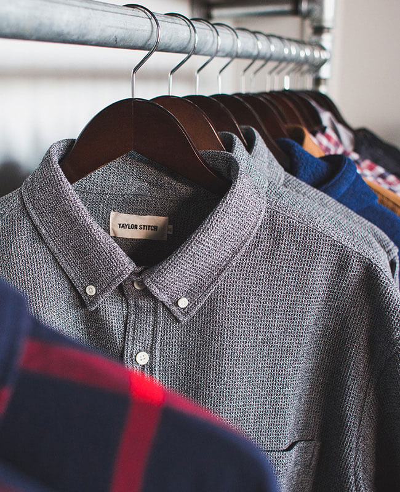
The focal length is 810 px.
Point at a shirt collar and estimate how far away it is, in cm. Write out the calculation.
Position in the image: (110, 258)
Edges: (32, 219), (250, 236)
Size in pixels = √((250 − 32)² + (236 − 219)²) = 219 px
True size ≈ 19.1 cm
Depth = focal length × true size / size in pixels = 810 × 19.1 / 219 = 70.6 cm
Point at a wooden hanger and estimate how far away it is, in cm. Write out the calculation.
Position in the image: (140, 137)
Edges: (86, 126), (228, 183)
Size in pixels = √((228 − 86)² + (183 − 126)²) = 153 px
True size ≈ 14.0 cm
Depth = focal length × true size / size in pixels = 810 × 14.0 / 153 = 74.1 cm
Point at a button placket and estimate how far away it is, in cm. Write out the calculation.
Position in the image: (140, 325)
Edges: (138, 278), (141, 369)
Size in pixels = √((141 − 138)² + (369 − 278)²) = 91 px
True size ≈ 8.1 cm
Depth = focal length × true size / size in pixels = 810 × 8.1 / 91 = 72.1 cm
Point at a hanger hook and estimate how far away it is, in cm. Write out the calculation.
Position in the image: (151, 50)
Edges: (133, 97), (148, 10)
Size in pixels = √((148 − 133)² + (97 − 10)²) = 88 px
True size ≈ 8.1 cm
Depth = focal length × true size / size in pixels = 810 × 8.1 / 88 = 74.6 cm
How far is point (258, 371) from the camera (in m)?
0.729
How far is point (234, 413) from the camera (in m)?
0.727
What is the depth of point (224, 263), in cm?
70.6
